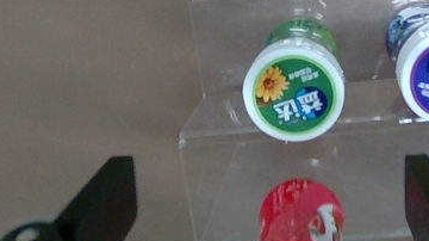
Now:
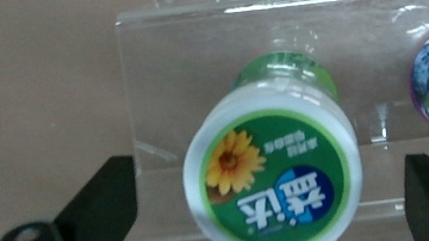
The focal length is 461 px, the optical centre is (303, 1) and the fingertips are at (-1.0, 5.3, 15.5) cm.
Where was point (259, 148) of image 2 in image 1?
[286, 76]
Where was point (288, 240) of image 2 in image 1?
[302, 128]
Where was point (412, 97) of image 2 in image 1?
[387, 49]
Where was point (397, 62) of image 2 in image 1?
[379, 27]
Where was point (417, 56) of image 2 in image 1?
[390, 24]
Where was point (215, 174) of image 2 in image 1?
[261, 90]
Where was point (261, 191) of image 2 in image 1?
[286, 100]
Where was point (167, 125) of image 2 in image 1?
[222, 66]
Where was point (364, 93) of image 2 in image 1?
[355, 46]
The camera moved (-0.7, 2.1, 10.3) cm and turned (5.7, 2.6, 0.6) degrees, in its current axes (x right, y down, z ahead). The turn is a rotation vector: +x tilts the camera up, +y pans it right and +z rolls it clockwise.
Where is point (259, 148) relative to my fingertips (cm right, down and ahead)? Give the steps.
In image 1: (286, 76)
Lens distortion: small
With the camera's turn undone = (286, 76) rotated by (-5.7, -2.6, -0.6) degrees = (265, 125)
Shift in y = 125 - 148 = -23 px
Pixels from centre = 125 - 1 = 124 px
Depth = (focal length * move down - pixels from centre * move ahead) / shift = (461 * 2.1 - 124 * 10.3) / (-23) = (968.1 - 1277.2) / (-23) = -309.1 / (-23) = 13.4 cm
Right of the camera = (x - centre x) * depth / focal length = (259 - 303) * 13.4 / 461 = -1.3 cm
Down from the camera = (y - centre y) * depth / focal length = (148 - 1) * 13.4 / 461 = 4.3 cm
Offset = (right, down, depth) - fingertips = (-1.3, 4.3, 13.4) - (-1.0, 5.3, 15.5) = (-0.3, -1.0, -2.1) cm
If I closed now, would that point be between the fingertips? maybe
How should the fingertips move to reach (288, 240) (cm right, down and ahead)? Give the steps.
In image 1: (302, 128)
Lens distortion: small
With the camera's turn undone = (302, 128) rotated by (-5.7, -2.6, -0.6) degrees = (282, 179)
Shift in y = 179 - 240 = -61 px
Pixels from centre = 179 - 1 = 178 px
Depth = (focal length * move down - pixels from centre * move ahead) / shift = (461 * 2.1 - 178 * 10.3) / (-61) = (968.1 - 1833.4) / (-61) = -865.3 / (-61) = 14.2 cm
Right of the camera = (x - centre x) * depth / focal length = (288 - 303) * 14.2 / 461 = -0.5 cm
Down from the camera = (y - centre y) * depth / focal length = (240 - 1) * 14.2 / 461 = 7.4 cm
Offset = (right, down, depth) - fingertips = (-0.5, 7.4, 14.2) - (-1.0, 5.3, 15.5) = (0.5, 2.1, -1.3) cm
If I closed now, would that point be between the fingertips? no
